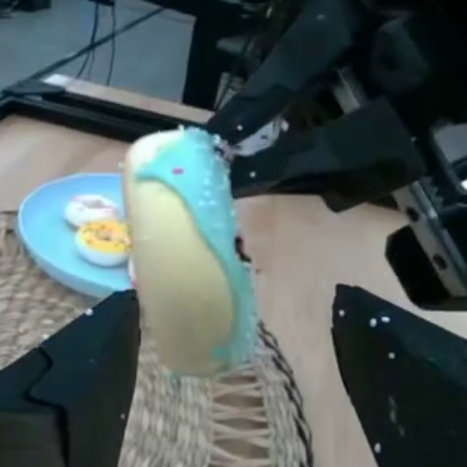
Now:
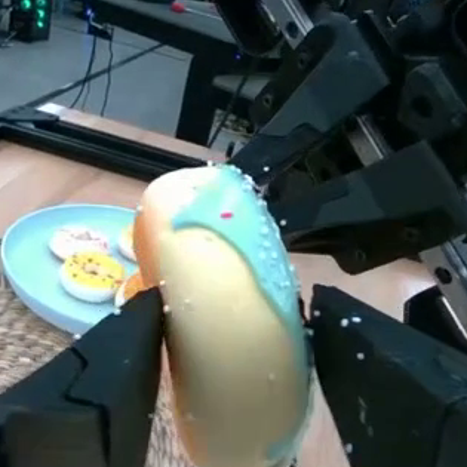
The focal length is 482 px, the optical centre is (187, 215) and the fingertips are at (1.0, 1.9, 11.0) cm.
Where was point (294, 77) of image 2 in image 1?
[272, 41]
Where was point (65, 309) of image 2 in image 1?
[82, 273]
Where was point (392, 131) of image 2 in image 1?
[366, 83]
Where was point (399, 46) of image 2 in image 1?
[376, 0]
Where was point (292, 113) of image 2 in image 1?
[267, 75]
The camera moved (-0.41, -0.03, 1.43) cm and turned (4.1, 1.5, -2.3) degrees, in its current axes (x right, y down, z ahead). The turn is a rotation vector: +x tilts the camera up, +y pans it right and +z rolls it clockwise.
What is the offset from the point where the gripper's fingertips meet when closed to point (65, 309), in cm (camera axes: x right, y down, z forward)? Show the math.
Match in image 1: (82, 273)
Lens distortion: small
Without the rotation = (82, 273) rotated by (-4.1, -1.5, 2.3) degrees = (64, 304)
Shift in y = 304 - 309 = -5 px, too small to triangulate
Depth ~ 32.7 cm
Right of the camera = (x - centre x) * depth / focal length = (65 - 187) * 32.7 / 482 = -8.3 cm
Down from the camera = (y - centre y) * depth / focal length = (309 - 215) * 32.7 / 482 = 6.4 cm
From the fingertips = (right, down, depth) - fingertips = (-8.3, 6.4, 32.7) - (1.0, 1.9, 11.0) = (-9.3, 4.5, 21.7) cm
If I closed now, would that point be between the fingertips? no
